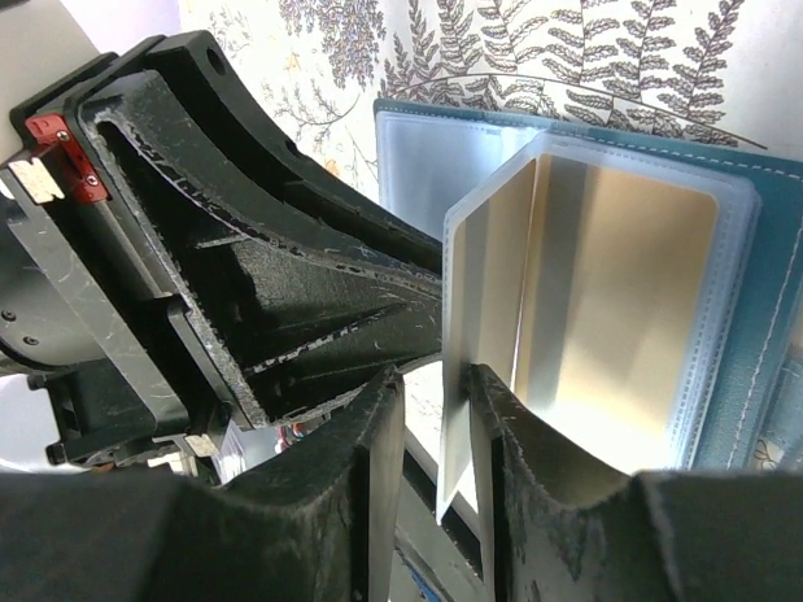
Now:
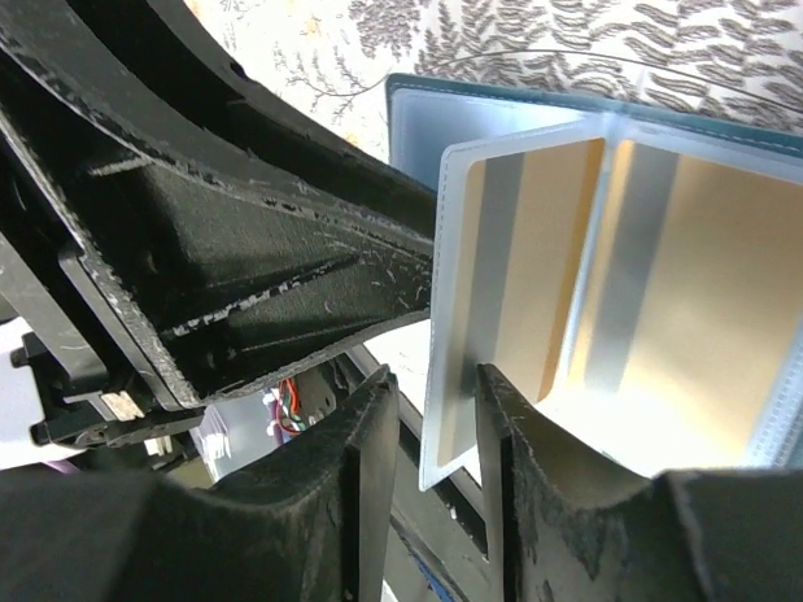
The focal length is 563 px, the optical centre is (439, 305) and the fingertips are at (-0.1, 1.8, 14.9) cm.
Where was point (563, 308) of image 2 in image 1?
[517, 312]
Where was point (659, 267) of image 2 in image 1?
[580, 271]
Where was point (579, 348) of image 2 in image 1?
[523, 348]
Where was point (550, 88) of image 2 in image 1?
[487, 108]
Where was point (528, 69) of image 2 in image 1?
[469, 92]
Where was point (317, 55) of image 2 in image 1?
[298, 87]
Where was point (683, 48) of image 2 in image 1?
[590, 66]
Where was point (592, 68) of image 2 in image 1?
[519, 88]
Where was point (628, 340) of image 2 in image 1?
[561, 342]
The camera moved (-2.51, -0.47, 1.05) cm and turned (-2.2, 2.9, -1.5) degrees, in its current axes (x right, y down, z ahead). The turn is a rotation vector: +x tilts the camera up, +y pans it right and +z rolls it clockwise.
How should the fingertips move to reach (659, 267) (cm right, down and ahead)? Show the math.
Match in image 1: (580, 271)
Lens distortion: small
Corrected for the turn = (580, 271) rotated by (2.2, -2.9, 1.5) degrees = (552, 253)
Shift in x = 552 - 659 = -107 px
Pixels from centre = 552 - 439 = 113 px
Depth = (focal length · move right - pixels from centre · move ahead) / shift = (563 · (-2.51) - 113 · 1.05) / (-107) = (-1413.13 - 118.65) / (-107) = -1531.78 / (-107) = 14.3 cm
Right of the camera = (x - centre x) · depth / focal length = (659 - 439) · 14.3 / 563 = 5.6 cm
Down from the camera = (y - centre y) · depth / focal length = (267 - 305) · 14.3 / 563 = -1.0 cm
Offset = (right, down, depth) - fingertips = (5.6, -1.0, 14.3) - (-0.1, 1.8, 14.9) = (5.7, -2.8, -0.6) cm
Between the fingers? no
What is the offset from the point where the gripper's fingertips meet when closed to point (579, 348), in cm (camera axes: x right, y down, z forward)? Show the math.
Match in image 1: (523, 348)
Lens distortion: small
Corrected for the turn = (523, 348) rotated by (2.2, -2.9, 1.5) degrees = (493, 328)
Shift in x = 493 - 579 = -86 px
Pixels from centre = 493 - 439 = 54 px
Depth = (focal length · move right - pixels from centre · move ahead) / shift = (563 · (-2.51) - 54 · 1.05) / (-86) = (-1413.13 - 56.7) / (-86) = -1469.83 / (-86) = 17.1 cm
Right of the camera = (x - centre x) · depth / focal length = (579 - 439) · 17.1 / 563 = 4.3 cm
Down from the camera = (y - centre y) · depth / focal length = (348 - 305) · 17.1 / 563 = 1.3 cm
Offset = (right, down, depth) - fingertips = (4.3, 1.3, 17.1) - (-0.1, 1.8, 14.9) = (4.4, -0.5, 2.2) cm
Between the fingers? no
